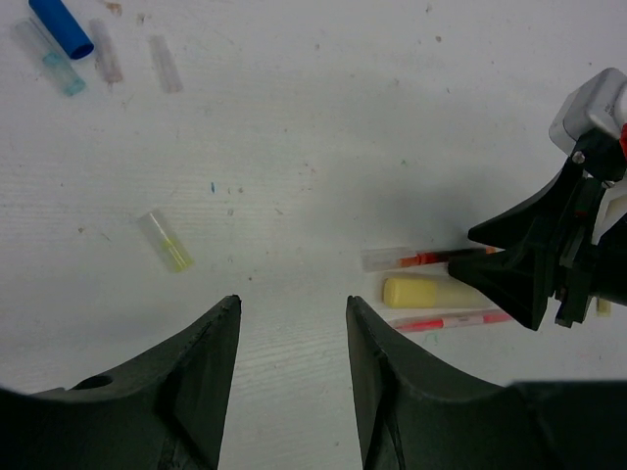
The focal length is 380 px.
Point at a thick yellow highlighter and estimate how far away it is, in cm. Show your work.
Position in the image: (421, 291)
Edges: (436, 276), (436, 307)
Size in pixels = 307 - 276 = 31 px
Physical size ~ 2.5 cm
Depth = focal length * physical size / size in pixels = 380 * 2.5 / 31 = 30.6 cm
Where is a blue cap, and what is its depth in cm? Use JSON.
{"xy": [62, 24], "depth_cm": 20.0}
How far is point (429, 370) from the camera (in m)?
0.08
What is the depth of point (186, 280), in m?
0.23
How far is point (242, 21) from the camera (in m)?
0.26
